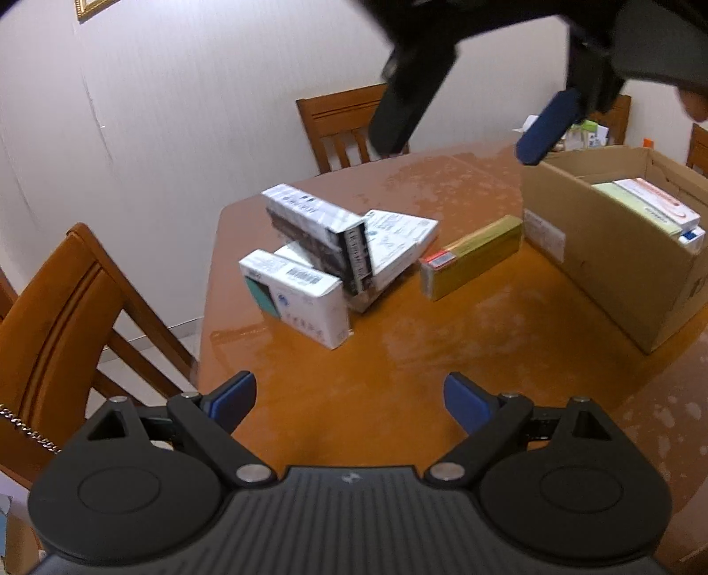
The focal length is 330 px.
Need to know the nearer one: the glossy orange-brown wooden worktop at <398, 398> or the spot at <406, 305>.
the glossy orange-brown wooden worktop at <398, 398>
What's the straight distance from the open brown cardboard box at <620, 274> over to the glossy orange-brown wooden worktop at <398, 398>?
219 millimeters
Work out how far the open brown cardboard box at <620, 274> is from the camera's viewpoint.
214 millimeters
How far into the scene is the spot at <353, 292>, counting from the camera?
271 millimeters
